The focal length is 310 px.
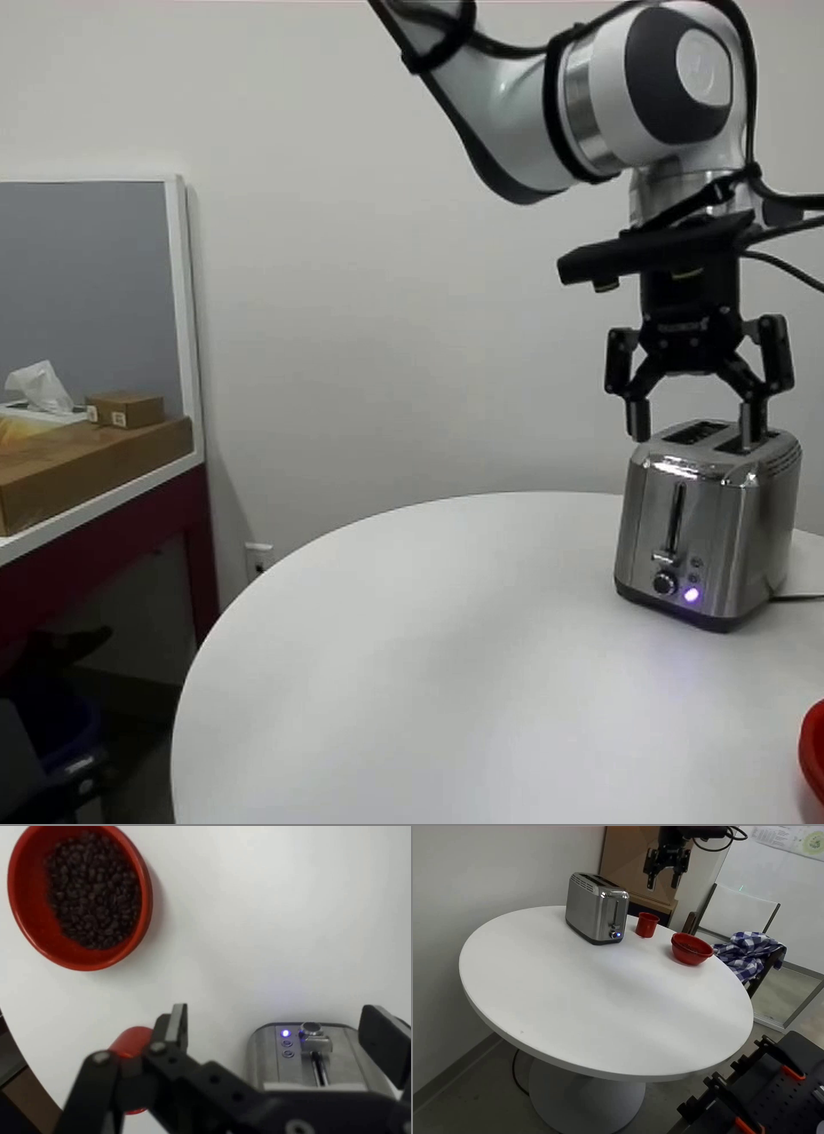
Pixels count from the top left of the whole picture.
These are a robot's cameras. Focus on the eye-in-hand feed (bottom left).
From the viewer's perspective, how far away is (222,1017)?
0.440 metres

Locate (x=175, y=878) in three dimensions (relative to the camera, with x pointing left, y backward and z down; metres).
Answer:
(0.036, -0.393, -0.127)

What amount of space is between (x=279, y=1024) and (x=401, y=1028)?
0.965 feet

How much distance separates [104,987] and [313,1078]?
0.307m

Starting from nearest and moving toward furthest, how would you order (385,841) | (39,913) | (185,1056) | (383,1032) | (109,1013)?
(185,1056), (383,1032), (385,841), (39,913), (109,1013)

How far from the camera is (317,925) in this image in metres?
0.379

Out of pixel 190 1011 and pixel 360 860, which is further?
pixel 190 1011

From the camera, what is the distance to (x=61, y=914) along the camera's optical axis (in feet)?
1.346

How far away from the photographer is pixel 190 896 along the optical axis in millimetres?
397

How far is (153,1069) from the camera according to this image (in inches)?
4.26

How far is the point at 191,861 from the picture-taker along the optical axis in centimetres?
38.4

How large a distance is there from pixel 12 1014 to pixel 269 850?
456mm

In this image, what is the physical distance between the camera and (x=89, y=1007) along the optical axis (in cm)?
47.4

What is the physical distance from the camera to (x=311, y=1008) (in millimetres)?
413

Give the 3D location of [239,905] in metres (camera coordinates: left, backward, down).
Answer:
(-0.042, -0.389, -0.093)

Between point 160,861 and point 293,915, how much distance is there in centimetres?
17.7

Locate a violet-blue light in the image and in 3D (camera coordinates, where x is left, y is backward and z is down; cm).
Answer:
[286, 1033], at (-10.0, -38.8, 6.7)

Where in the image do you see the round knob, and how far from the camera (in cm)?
(310, 1027), 37.5 cm

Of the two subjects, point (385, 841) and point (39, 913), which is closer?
point (385, 841)
